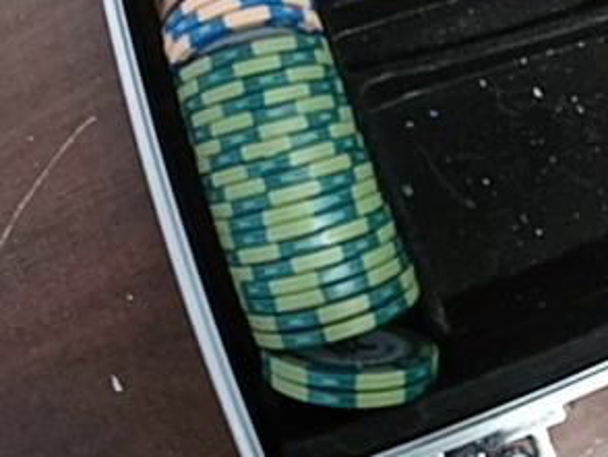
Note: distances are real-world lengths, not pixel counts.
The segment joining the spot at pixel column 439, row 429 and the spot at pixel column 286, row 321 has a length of 1.5 inches.
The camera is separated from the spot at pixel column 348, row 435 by 5.5 inches.
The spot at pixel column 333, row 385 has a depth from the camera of 5.4 inches.
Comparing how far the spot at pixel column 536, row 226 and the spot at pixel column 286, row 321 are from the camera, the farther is the spot at pixel column 536, row 226.
